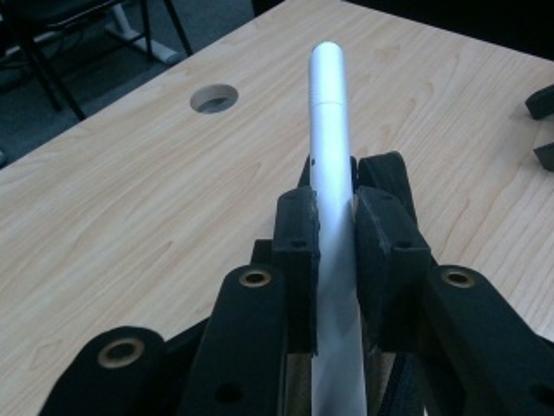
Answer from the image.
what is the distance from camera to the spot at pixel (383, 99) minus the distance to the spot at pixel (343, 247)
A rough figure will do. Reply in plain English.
10 in farther.
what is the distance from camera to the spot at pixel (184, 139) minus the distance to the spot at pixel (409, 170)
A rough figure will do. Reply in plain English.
2 in farther.
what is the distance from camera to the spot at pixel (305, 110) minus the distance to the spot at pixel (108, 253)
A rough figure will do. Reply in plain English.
3 in farther.
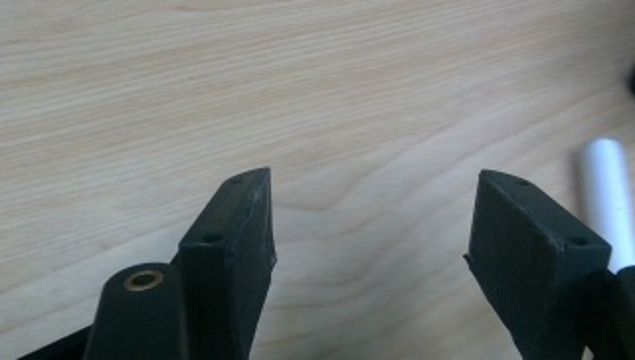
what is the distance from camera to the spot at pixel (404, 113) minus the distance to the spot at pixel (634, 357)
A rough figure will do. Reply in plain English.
4 in farther.
